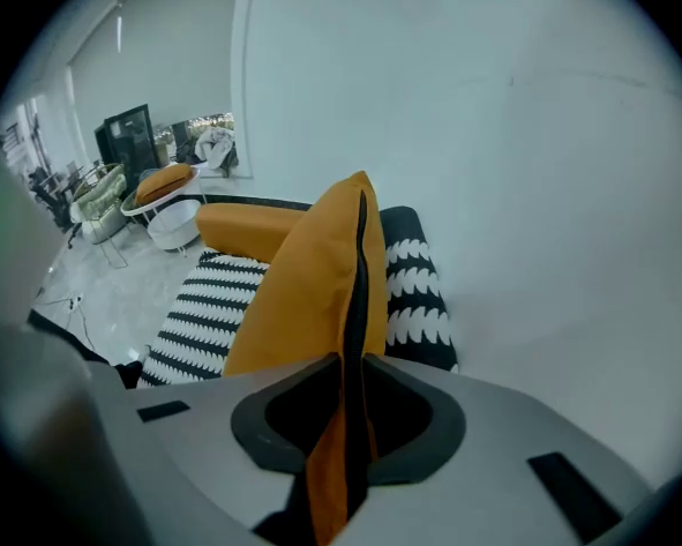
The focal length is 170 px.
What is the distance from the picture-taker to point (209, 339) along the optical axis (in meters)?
0.400

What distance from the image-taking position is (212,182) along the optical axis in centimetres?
128.8

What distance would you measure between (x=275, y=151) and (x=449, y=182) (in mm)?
1285

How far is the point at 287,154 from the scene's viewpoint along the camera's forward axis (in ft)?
3.523

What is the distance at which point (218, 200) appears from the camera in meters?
1.428

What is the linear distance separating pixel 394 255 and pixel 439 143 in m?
0.246

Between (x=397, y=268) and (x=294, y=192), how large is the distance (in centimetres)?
131.6

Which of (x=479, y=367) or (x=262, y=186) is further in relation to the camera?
(x=262, y=186)

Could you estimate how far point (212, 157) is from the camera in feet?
3.444

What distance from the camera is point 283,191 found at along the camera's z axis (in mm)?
1321

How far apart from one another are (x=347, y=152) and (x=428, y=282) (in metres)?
1.129

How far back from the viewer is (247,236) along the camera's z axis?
513 millimetres

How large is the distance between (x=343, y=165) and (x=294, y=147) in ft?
1.189

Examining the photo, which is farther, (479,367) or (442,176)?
(442,176)

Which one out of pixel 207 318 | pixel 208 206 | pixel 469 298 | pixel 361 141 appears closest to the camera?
pixel 469 298

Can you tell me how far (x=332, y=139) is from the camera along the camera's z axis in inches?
37.56

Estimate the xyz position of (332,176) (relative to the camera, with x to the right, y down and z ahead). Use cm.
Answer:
(-6.3, -70.2, 116.2)

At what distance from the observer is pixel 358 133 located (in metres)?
0.901

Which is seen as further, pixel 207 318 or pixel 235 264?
pixel 235 264

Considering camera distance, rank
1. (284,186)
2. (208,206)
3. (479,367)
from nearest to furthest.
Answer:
1. (479,367)
2. (208,206)
3. (284,186)

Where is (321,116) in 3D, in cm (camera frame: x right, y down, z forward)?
(-13.1, -95.8, 84.6)

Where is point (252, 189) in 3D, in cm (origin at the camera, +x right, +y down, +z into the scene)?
(-77.8, -71.7, 134.5)

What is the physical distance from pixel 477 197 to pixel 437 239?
3.84 inches
